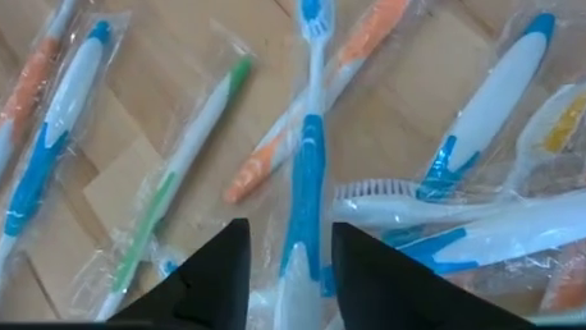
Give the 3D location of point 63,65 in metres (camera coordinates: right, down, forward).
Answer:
(-0.124, -0.054, 0.211)

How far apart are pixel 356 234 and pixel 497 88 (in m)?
0.10

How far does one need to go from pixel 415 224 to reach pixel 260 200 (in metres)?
0.06

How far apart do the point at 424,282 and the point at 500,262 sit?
8.8 cm

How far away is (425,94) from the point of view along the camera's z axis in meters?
0.17

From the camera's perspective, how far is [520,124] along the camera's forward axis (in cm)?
15.7

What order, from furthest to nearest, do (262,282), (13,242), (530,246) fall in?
(13,242) → (262,282) → (530,246)

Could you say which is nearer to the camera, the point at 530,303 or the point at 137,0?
the point at 530,303

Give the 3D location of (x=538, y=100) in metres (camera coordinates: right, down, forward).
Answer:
(0.088, -0.023, 0.158)

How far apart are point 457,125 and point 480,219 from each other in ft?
0.12

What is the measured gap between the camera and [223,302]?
2.67 inches

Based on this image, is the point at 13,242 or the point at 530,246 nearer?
the point at 530,246

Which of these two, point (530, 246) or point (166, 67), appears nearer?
point (530, 246)

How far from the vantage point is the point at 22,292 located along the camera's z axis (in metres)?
0.19

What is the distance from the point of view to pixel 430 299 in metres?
0.07

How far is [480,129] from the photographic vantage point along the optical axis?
15.8cm

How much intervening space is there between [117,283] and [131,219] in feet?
0.10

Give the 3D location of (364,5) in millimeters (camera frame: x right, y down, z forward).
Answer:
(30, -68, 181)

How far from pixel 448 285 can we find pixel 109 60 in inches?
7.63

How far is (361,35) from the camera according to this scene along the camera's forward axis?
0.17 m

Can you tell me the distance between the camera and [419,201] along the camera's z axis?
152 millimetres

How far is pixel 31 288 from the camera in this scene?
0.631 ft

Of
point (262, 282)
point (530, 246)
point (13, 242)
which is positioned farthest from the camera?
point (13, 242)
